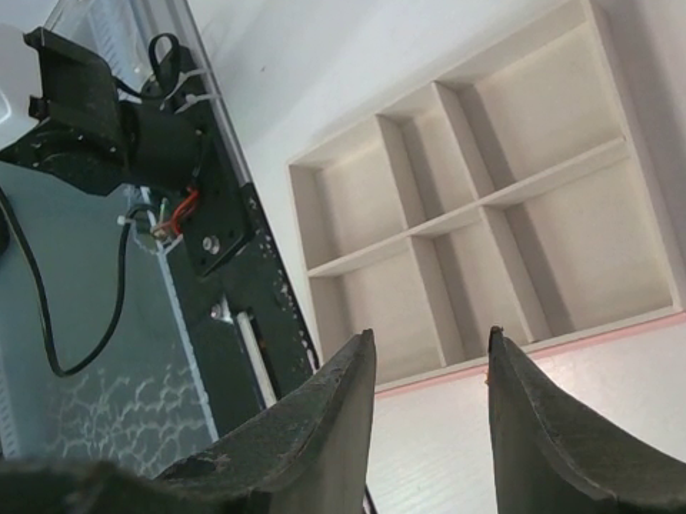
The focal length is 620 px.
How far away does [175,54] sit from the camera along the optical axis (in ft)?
1.815

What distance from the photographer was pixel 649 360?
0.913 feet

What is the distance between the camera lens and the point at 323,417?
0.305 feet

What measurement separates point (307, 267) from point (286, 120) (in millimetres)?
129

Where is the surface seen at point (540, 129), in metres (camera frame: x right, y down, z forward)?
(0.107, -0.069, 0.323)

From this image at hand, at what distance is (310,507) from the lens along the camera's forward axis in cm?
7.1

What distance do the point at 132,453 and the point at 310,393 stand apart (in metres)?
0.529

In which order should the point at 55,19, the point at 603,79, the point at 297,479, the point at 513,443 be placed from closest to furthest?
the point at 297,479 < the point at 513,443 < the point at 603,79 < the point at 55,19

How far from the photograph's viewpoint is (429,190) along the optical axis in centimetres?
37.0

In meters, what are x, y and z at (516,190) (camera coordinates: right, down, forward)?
(0.089, -0.034, 0.308)

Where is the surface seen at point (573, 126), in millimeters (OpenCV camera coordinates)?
(120, -69, 310)

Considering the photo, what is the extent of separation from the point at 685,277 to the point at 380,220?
0.189 meters

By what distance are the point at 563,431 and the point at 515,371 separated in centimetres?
2.7

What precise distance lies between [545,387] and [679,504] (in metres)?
0.067

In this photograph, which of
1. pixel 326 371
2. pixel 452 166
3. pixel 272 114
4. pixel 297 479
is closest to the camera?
pixel 297 479

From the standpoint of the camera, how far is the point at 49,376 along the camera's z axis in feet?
2.290

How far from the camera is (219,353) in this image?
19.77 inches

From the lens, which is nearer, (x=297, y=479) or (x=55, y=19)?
(x=297, y=479)

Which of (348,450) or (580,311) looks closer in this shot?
(348,450)

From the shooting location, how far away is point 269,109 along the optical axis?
48.7cm

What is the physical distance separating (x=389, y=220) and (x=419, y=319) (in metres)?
0.066

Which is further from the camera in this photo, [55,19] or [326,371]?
[55,19]

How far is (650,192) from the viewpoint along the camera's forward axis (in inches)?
10.41
